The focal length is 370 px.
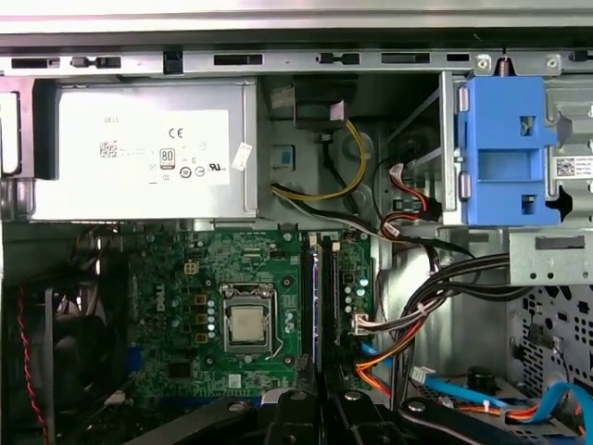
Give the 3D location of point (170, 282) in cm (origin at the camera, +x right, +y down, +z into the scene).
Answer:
(-11.6, 5.1, 34.3)

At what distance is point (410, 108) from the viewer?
29.9 cm

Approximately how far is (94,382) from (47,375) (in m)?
0.053

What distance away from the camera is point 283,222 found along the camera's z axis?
14.16 inches

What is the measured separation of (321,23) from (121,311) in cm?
25.5

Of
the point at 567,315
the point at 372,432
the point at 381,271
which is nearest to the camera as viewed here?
the point at 372,432

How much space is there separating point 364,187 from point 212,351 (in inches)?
8.47

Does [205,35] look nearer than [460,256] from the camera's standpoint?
Yes

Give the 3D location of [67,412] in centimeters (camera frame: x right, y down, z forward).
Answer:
(-14.0, 11.3, 22.2)

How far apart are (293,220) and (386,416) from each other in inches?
10.64

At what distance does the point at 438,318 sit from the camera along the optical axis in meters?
0.368

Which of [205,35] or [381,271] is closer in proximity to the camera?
[205,35]

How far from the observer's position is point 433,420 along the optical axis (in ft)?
0.295

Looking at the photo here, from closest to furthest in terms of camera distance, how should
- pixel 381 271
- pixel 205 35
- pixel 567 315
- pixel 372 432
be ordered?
1. pixel 372 432
2. pixel 205 35
3. pixel 567 315
4. pixel 381 271

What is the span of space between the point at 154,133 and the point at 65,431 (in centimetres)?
18.5

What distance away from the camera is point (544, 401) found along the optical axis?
25.2 centimetres

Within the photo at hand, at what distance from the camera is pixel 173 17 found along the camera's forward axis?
0.637ft

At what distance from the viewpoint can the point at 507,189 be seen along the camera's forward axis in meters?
0.195

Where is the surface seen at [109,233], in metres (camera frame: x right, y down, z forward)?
(-0.156, 0.005, 0.308)

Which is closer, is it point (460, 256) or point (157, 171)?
point (157, 171)

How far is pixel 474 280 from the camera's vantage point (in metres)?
0.280

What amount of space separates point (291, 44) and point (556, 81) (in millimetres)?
150

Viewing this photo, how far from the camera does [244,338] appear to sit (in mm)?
344
